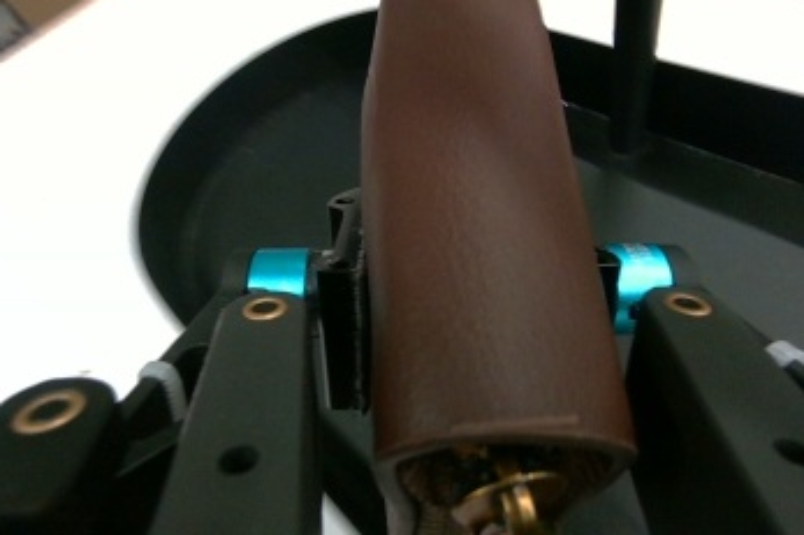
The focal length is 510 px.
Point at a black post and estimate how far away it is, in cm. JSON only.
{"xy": [638, 59], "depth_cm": 14.0}
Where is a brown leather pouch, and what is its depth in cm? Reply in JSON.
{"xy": [473, 211], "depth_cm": 6.5}
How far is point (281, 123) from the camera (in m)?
0.22
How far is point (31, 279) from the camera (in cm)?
21.6
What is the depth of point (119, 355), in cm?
17.9
